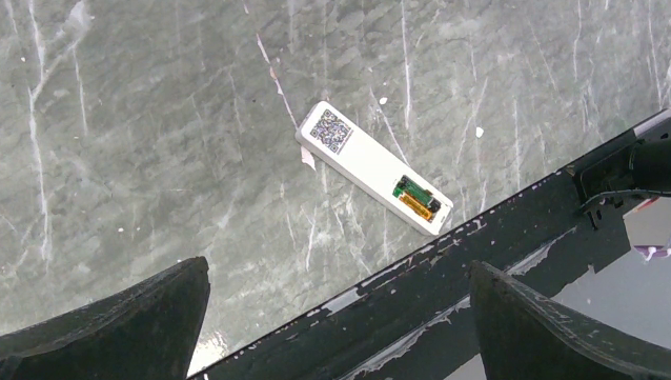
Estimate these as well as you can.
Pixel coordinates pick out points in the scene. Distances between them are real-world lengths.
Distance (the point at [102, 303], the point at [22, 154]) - 25.5 cm.
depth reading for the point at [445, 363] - 40.1 cm.
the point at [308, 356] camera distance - 36.1 cm.
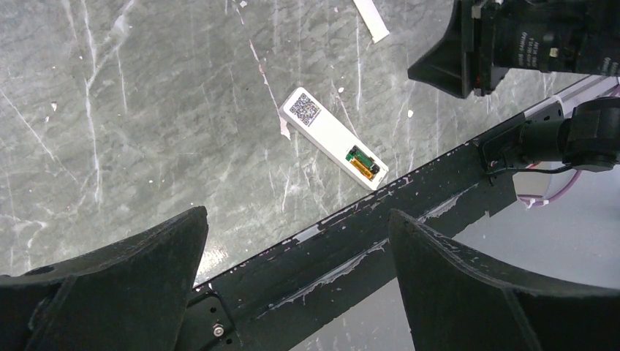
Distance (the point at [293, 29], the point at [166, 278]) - 32.2 cm.
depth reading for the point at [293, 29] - 35.6 cm.
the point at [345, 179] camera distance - 38.8 cm.
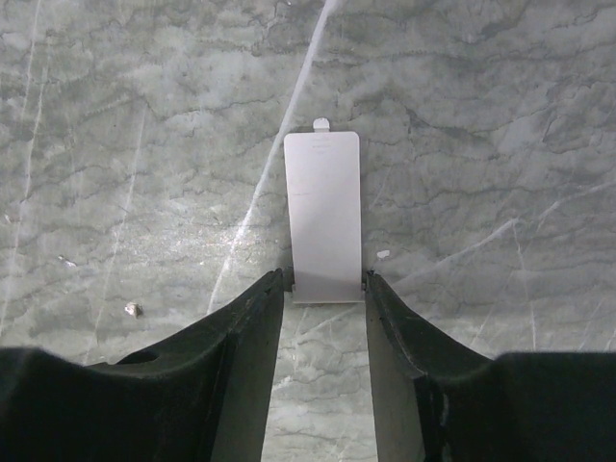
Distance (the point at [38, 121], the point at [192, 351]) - 10.8 cm.
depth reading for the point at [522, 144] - 12.8 cm.
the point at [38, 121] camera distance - 14.2 cm.
